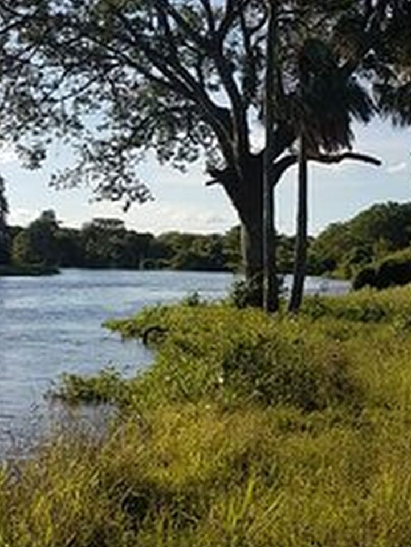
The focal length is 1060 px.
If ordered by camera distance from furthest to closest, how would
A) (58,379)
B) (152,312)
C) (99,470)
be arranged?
(152,312), (58,379), (99,470)

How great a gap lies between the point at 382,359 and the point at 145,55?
16518 millimetres

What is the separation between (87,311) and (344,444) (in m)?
39.3

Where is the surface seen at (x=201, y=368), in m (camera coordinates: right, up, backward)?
(-0.07, -1.55, -17.41)

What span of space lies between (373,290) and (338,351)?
2817cm

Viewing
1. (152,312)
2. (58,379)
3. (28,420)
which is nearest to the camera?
(28,420)

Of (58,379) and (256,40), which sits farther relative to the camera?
(256,40)

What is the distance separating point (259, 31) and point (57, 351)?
1290cm

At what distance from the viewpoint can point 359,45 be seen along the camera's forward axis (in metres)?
30.0

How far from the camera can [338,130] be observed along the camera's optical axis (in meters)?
29.9

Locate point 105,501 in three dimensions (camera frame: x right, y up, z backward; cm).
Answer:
(-79, -179, -840)

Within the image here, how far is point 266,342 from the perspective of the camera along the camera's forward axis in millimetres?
19630

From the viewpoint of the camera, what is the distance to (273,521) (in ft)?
25.3

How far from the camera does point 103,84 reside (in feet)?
110

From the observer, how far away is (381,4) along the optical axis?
31.3m

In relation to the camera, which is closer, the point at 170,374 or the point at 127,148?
the point at 170,374

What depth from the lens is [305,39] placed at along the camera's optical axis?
32.5 meters

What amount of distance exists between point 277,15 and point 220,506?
78.2 feet

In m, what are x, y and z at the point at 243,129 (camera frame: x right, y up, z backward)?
(1.19, 4.50, -32.82)

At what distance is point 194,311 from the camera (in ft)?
113

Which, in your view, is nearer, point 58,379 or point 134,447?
point 134,447

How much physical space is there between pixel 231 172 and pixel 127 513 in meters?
25.7

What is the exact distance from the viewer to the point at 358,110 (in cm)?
3046
